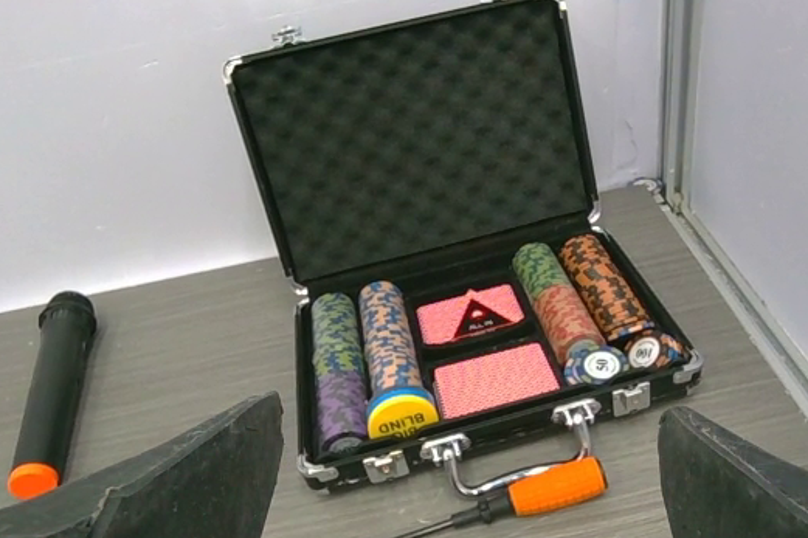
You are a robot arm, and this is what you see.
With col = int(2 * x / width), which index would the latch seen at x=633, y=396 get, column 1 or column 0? column 1
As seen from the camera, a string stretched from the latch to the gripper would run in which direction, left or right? left
